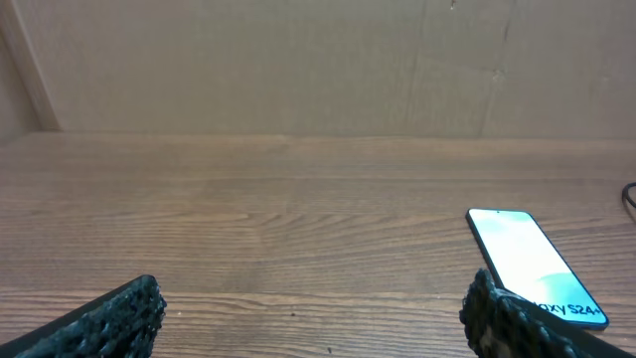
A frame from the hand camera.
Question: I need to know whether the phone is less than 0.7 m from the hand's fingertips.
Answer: Yes.

